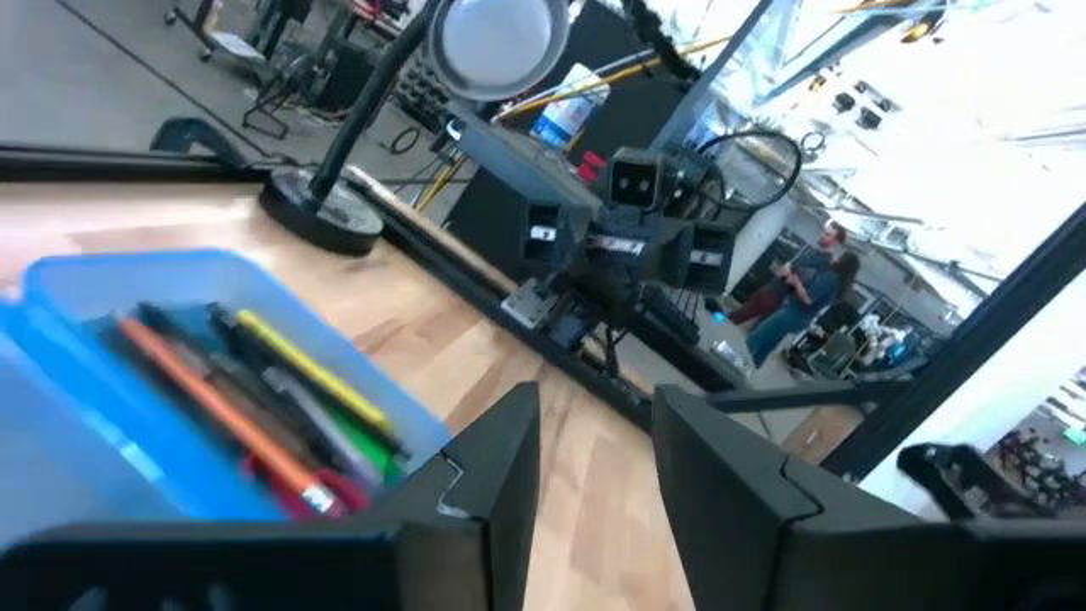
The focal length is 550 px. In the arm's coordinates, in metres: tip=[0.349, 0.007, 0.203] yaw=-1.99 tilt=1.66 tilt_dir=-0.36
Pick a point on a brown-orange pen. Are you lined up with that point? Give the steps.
Brown-orange pen: pixel (296, 476)
Where the gripper would land if it went straight down: below the picture
Error right in the picture ~ -0.051 m
Error up in the picture ~ 0.148 m
Picture right, in the arm's axes = (cos(yaw), sin(yaw)) = (cos(-1.99), sin(-1.99)) = (-0.407, -0.913)
Picture up, in the arm's axes = (-sin(yaw), cos(yaw)) = (0.913, -0.407)
Move = error right * picture right + error up * picture up = -0.051 * (-0.407, -0.913) + 0.148 * (0.913, -0.407) = (0.156, -0.014) m
New position = tip + move = (0.349, 0.007) + (0.156, -0.014) = (0.505, -0.007) m
Distance to move = sqrt(0.156**2 + (-0.014)**2) = 0.157 m
Lined up (within 0.02 m)? 0.157 >= 0.02, so no
